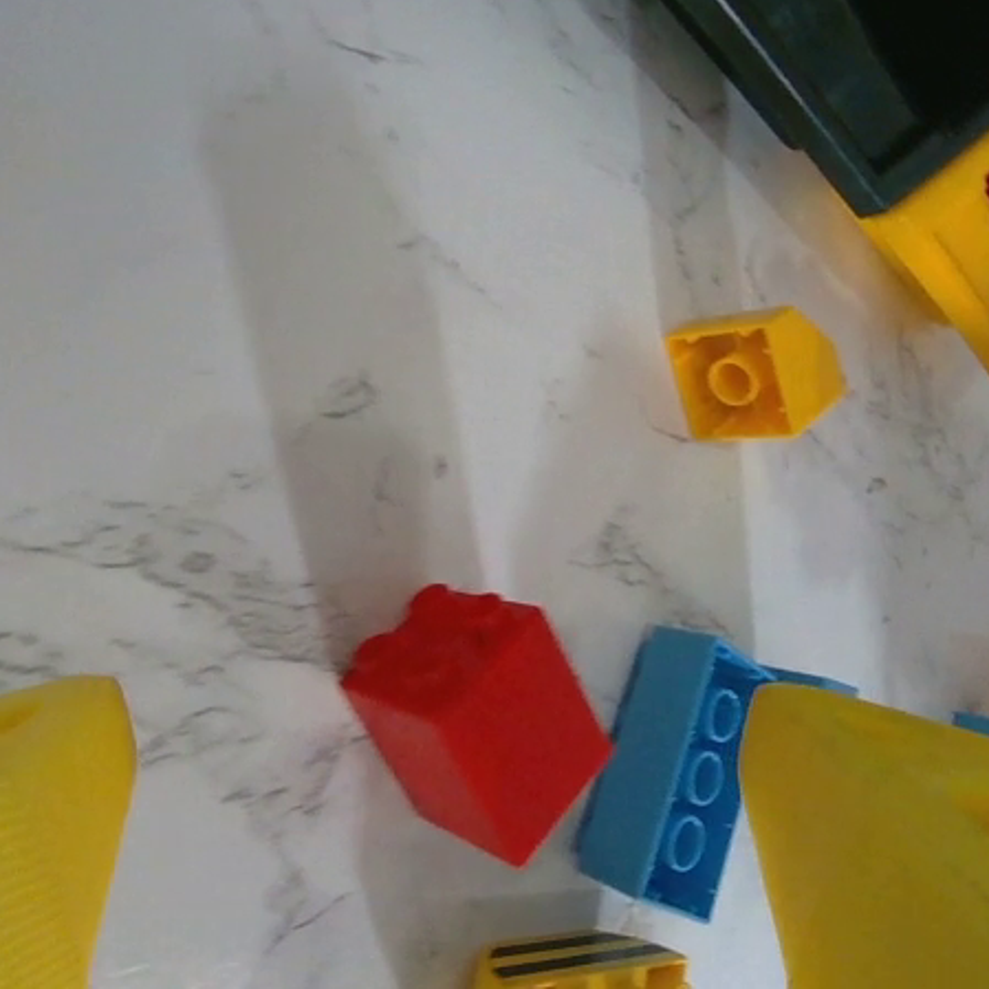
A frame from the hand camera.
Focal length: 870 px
What's the forward offset of the blue lego seen at x=679, y=774 from the fingertips along the tool axis? Give it in mm. A rough figure will do. 72
Still short of the loose red lego seen at x=476, y=712 after the jaws advance 60 millimetres straight ahead? Reply YES or NO. NO.
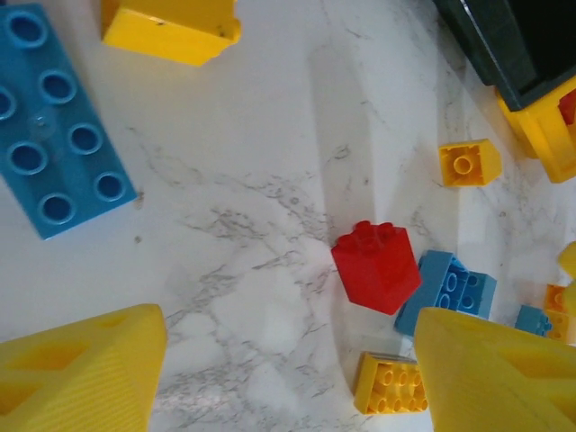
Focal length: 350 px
What's the forward offset of the red brick seen at x=376, y=265 from the fingertips along the tool axis? Give it in mm. A rough figure will do. 78
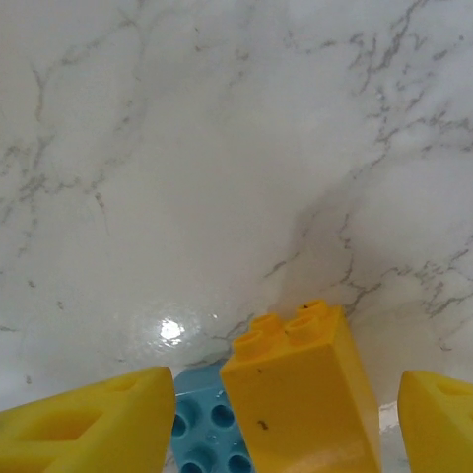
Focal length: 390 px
What's the forward offset of the low blue brick seen at x=202, y=434 from the fingertips along the tool axis? Give it in mm. A rough figure will do. 12
